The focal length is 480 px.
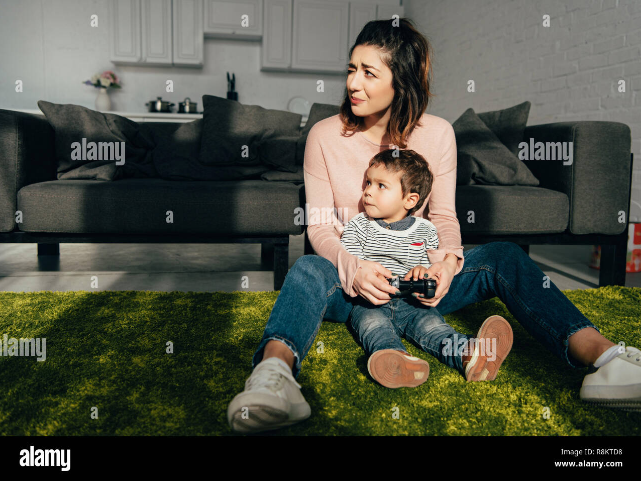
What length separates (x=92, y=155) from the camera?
2195mm

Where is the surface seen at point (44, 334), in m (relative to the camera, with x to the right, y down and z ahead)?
(-0.74, 0.25, 1.29)

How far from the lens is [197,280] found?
2032 mm

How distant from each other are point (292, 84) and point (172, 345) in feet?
15.6

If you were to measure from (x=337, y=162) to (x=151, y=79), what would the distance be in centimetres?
458

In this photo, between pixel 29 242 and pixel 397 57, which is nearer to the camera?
pixel 397 57

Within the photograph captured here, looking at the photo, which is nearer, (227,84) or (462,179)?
(462,179)

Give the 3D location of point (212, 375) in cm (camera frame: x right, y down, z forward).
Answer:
(-24, 30, 107)

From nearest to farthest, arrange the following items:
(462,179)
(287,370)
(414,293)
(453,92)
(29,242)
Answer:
(287,370)
(414,293)
(29,242)
(462,179)
(453,92)

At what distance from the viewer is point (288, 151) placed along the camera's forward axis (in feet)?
7.75

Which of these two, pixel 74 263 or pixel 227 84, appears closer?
pixel 74 263

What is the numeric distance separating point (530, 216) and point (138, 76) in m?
4.61

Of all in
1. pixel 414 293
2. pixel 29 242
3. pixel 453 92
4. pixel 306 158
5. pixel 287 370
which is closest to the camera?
pixel 287 370

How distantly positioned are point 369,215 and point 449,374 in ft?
1.44

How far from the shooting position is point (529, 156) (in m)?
2.22

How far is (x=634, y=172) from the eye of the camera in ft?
9.16

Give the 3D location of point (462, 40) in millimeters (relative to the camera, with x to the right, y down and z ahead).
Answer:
(1360, -1911, 4596)

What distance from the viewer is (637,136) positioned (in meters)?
2.73

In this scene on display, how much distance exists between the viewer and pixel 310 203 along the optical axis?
52.3 inches

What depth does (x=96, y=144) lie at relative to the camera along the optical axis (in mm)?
2239

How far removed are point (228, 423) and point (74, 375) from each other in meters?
0.46

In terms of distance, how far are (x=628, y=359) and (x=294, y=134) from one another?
202 cm

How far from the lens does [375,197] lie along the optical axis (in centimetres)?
120
